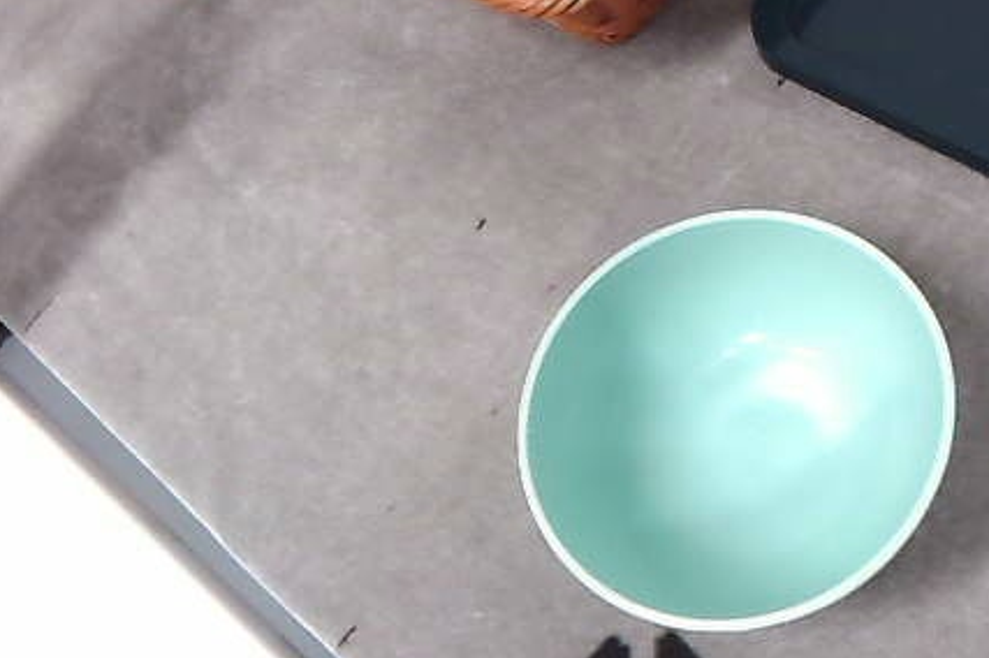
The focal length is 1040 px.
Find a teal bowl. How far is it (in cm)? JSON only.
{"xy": [740, 397], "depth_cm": 33.8}
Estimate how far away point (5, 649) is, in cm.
40.1
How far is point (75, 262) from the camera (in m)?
0.46
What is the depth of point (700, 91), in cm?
38.4
